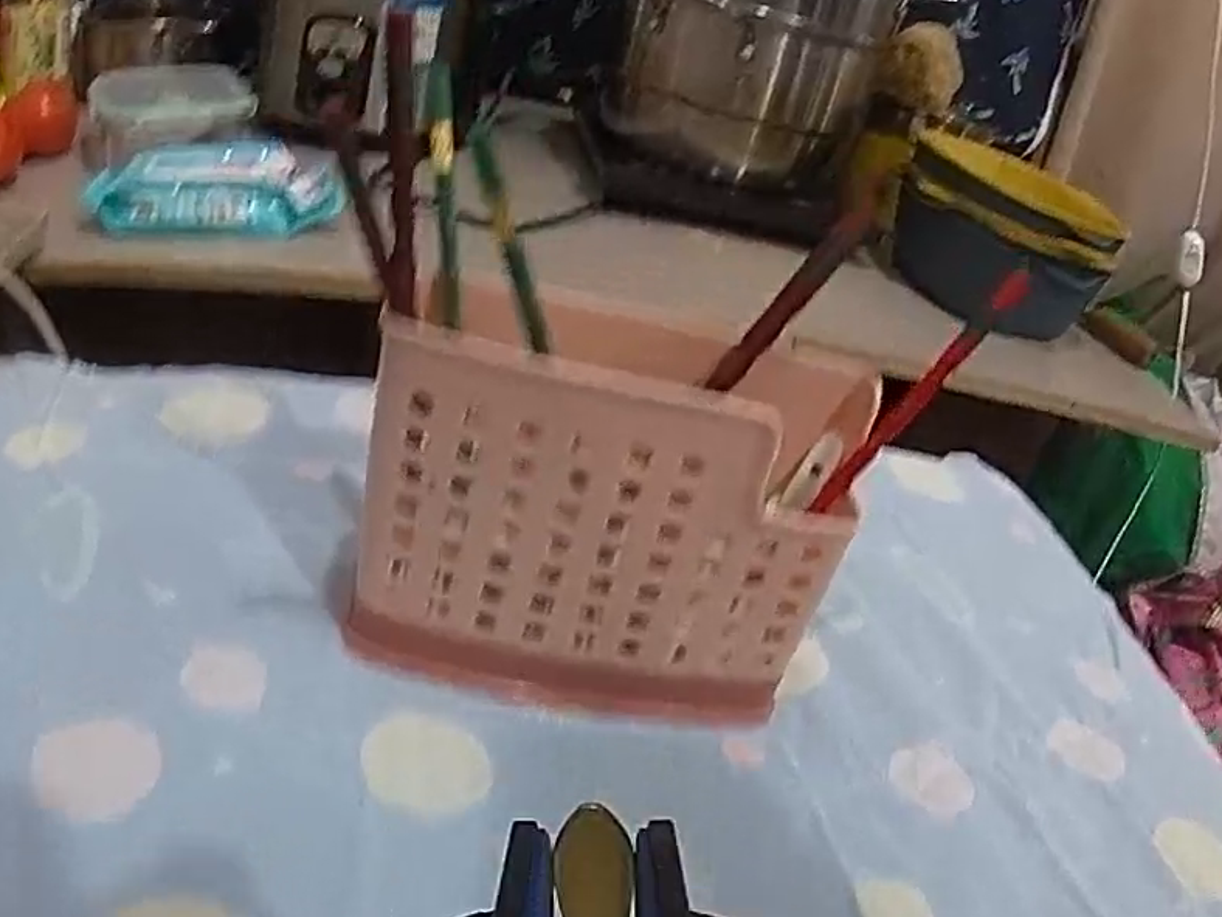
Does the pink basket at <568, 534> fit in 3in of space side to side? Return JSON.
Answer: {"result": false}
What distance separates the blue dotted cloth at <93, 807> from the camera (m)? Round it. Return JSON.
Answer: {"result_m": 0.29}
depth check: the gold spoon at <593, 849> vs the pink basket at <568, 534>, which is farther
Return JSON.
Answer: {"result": "pink basket"}
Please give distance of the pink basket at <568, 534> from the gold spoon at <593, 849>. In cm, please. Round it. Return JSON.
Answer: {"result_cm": 22}
